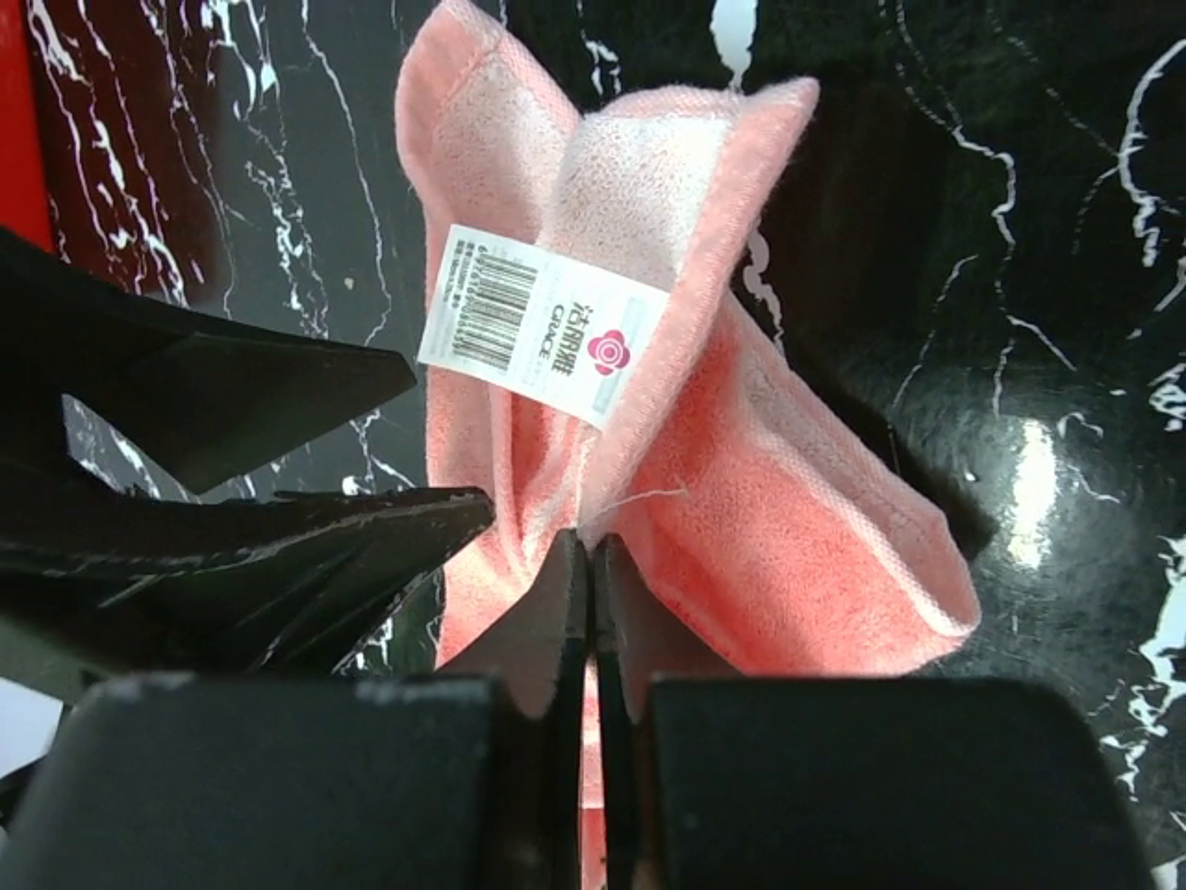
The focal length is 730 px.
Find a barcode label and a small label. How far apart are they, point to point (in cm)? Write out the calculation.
Barcode label: at (501, 286), depth ≈ 15.6 cm
Small label: at (553, 329), depth ≈ 15.5 cm
Offset in the image plane ≈ 1.5 cm
Depth offset = 15.6 - 15.5 = 0.1 cm
Total distance = √(offset in the image plane² + depth offset²) = √(1.5² + 0.1²) = 1.5 cm
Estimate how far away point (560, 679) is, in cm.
7.7
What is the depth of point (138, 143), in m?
0.31
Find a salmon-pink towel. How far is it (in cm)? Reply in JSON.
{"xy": [771, 533], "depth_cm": 18.3}
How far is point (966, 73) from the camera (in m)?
0.14
